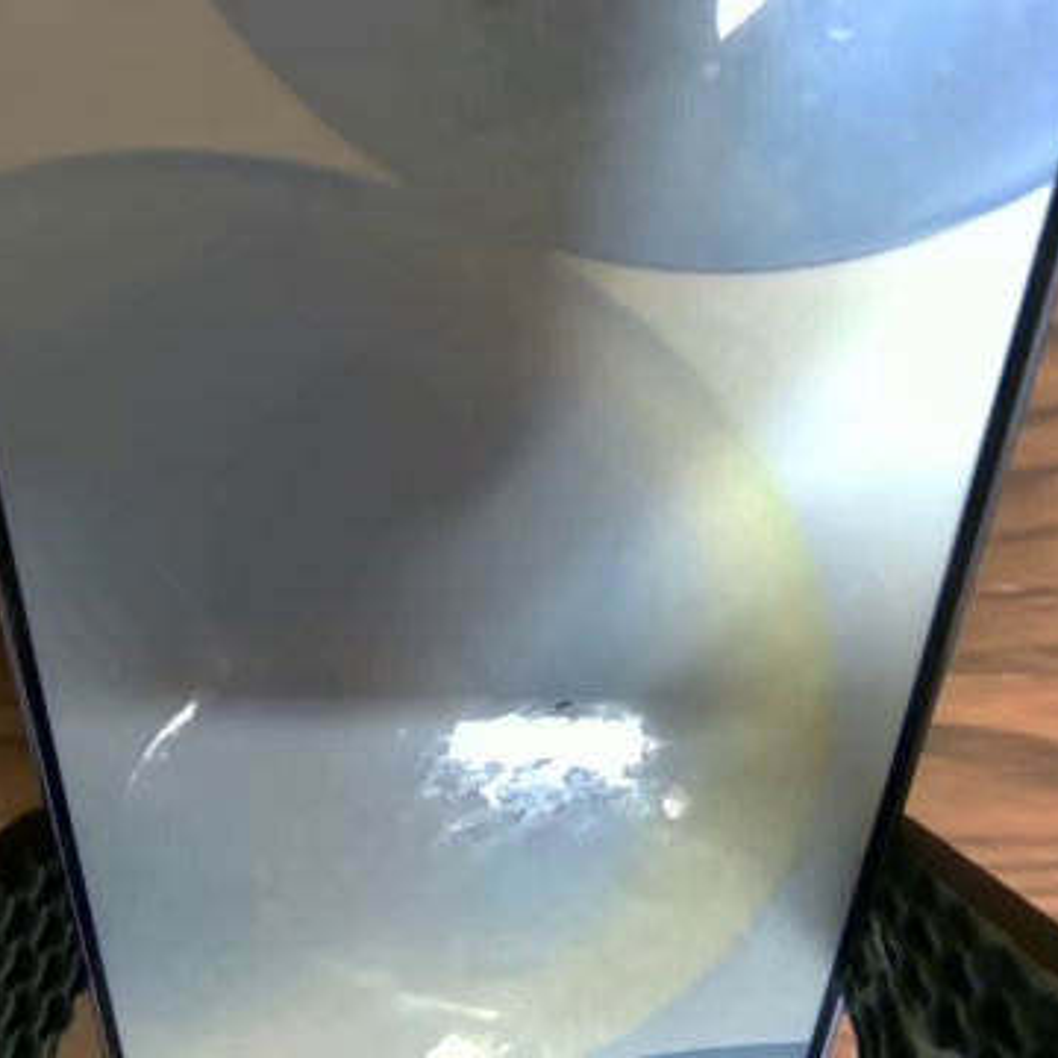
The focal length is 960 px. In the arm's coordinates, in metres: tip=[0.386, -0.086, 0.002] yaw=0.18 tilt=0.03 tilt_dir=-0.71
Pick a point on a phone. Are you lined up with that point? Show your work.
Phone: at (492, 312)
Where the gripper would land: (429, 868)
Error right in the picture ≈ 0.003 m
Error up in the picture ≈ 0.056 m
Picture right, in the arm's axes = (cos(yaw), sin(yaw)) = (cos(0.18), sin(0.18)) = (0.984, 0.179)
Picture up, in the arm's axes = (-sin(yaw), cos(yaw)) = (-0.179, 0.984)
Move = error right × picture right + error up × picture up = 0.003 × (0.984, 0.179) + 0.056 × (-0.179, 0.984) = (-0.007, 0.056) m
Goal = tip + move = (0.386, -0.086) + (-0.007, 0.056) = (0.379, -0.030) m
Distance to move = √((-0.007)² + 0.056²) = 0.056 m
Lined up (within 0.02 m)? 0.056 ≥ 0.02, so no
